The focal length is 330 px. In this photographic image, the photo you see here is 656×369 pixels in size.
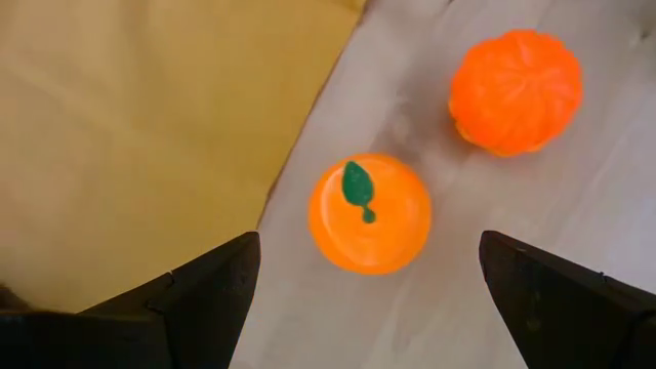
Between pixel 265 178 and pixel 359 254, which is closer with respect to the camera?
pixel 359 254

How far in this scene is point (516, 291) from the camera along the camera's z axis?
2.99 inches

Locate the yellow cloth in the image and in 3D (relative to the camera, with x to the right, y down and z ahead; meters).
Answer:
(134,123), at (-0.107, -0.035, 0.180)

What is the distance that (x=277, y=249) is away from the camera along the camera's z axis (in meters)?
0.171

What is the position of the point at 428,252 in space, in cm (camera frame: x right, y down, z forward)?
(4.8, 3.2, 16.2)

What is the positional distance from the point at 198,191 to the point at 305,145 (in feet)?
0.204

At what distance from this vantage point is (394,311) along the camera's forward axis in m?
0.164

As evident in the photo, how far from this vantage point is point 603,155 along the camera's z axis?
0.153 m

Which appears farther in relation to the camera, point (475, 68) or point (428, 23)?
point (428, 23)

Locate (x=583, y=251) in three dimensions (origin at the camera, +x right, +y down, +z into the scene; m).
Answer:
(0.118, 0.030, 0.154)

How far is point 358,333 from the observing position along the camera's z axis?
0.166 metres

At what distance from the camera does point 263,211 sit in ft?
0.564

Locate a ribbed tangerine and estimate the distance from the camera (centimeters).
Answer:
[515, 90], 12.5 centimeters

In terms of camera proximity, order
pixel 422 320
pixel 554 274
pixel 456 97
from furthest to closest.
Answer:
pixel 422 320 → pixel 456 97 → pixel 554 274

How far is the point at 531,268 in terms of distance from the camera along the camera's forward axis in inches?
2.97

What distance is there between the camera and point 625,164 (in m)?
0.151

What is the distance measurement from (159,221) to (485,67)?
17.4cm

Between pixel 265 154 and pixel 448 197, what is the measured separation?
0.308 ft

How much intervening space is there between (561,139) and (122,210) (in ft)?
0.744
